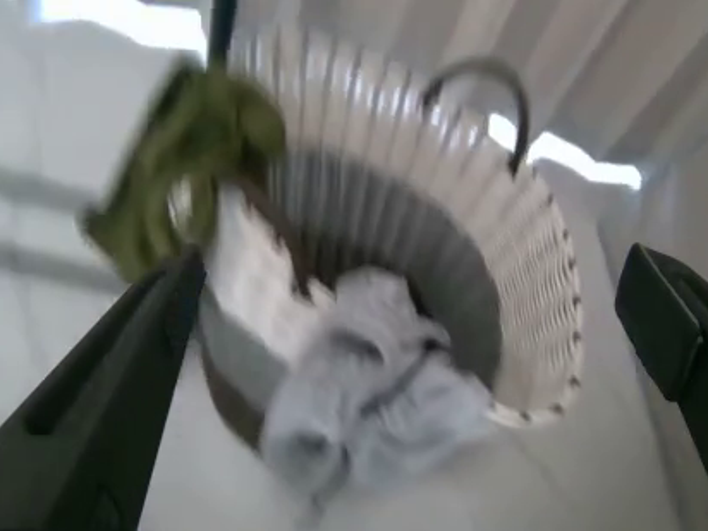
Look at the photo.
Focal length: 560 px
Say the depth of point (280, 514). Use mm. Estimated at 775 millimeters.
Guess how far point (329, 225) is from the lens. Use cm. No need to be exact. Looks like 88 centimeters.
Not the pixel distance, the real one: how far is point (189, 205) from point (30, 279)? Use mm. About 552 millimeters, straight-line.
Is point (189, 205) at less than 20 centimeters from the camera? no
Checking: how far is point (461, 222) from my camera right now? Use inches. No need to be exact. About 29 inches.
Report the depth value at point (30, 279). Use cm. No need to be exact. Around 88 centimeters.
